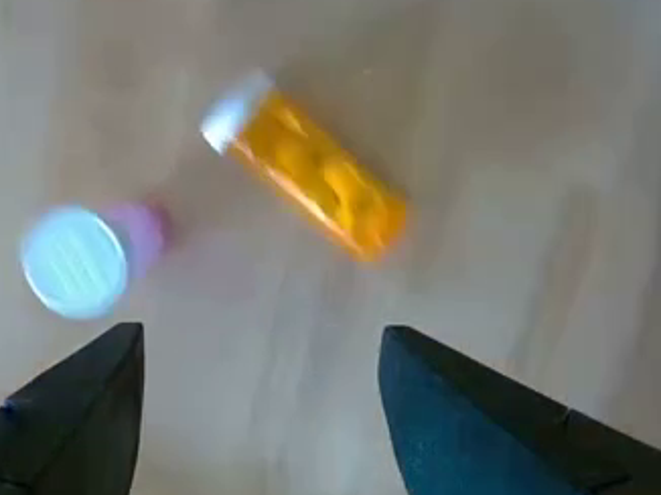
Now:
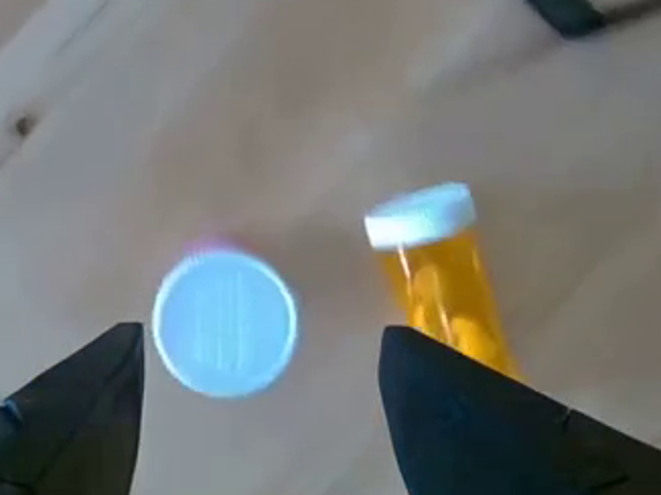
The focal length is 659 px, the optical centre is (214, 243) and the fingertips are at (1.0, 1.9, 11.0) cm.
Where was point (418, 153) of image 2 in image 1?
[230, 60]
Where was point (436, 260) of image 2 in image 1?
[283, 134]
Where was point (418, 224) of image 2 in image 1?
[227, 118]
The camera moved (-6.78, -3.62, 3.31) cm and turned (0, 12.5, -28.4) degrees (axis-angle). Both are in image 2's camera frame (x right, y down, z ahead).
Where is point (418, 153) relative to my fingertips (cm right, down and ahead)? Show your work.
In image 1: (230, 60)
Lens distortion: small
With the camera's turn undone = (230, 60) rotated by (0, -12.5, 28.4) degrees = (177, 54)
Shift in x = 177 - 418 = -241 px
Pixels from centre = 177 - 214 = -37 px
Depth = (focal length · move right - pixels from centre · move ahead) / shift = (659 · (-6.78) - (-37) · 3.31) / (-241) = (-4468.02 - (-122.47)) / (-241) = -4345.55 / (-241) = 18.0 cm
Right of the camera = (x - centre x) · depth / focal length = (418 - 214) · 18.0 / 659 = 5.6 cm
Down from the camera = (y - centre y) · depth / focal length = (153 - 243) · 18.0 / 659 = -2.5 cm
From the fingertips = (right, down, depth) - fingertips = (5.6, -2.5, 18.0) - (1.0, 1.9, 11.0) = (4.6, -4.4, 7.0) cm
Between the fingers? no
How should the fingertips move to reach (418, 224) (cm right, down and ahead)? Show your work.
In image 1: (227, 118)
Lens distortion: small
With the camera's turn undone = (227, 118) rotated by (0, -12.5, 28.4) degrees = (147, 103)
Shift in x = 147 - 418 = -271 px
Pixels from centre = 147 - 214 = -67 px
Depth = (focal length · move right - pixels from centre · move ahead) / shift = (659 · (-6.78) - (-67) · 3.31) / (-271) = (-4468.02 - (-221.77)) / (-271) = -4246.25 / (-271) = 15.7 cm
Right of the camera = (x - centre x) · depth / focal length = (418 - 214) · 15.7 / 659 = 4.9 cm
Down from the camera = (y - centre y) · depth / focal length = (224 - 243) · 15.7 / 659 = -0.5 cm
From the fingertips = (right, down, depth) - fingertips = (4.9, -0.5, 15.7) - (1.0, 1.9, 11.0) = (3.9, -2.4, 4.7) cm
Between the fingers? no
